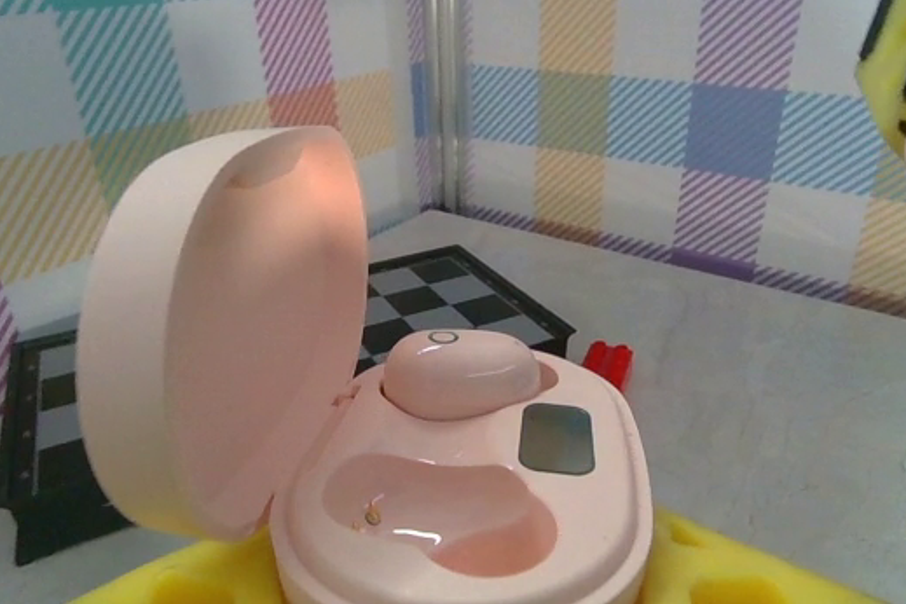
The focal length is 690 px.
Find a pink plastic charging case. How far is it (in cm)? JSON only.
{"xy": [220, 320], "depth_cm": 7.2}
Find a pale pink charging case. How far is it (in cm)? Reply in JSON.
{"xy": [458, 576], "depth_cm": 5.8}
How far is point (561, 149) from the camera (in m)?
0.797
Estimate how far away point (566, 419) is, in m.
0.084
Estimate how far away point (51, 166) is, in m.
0.494
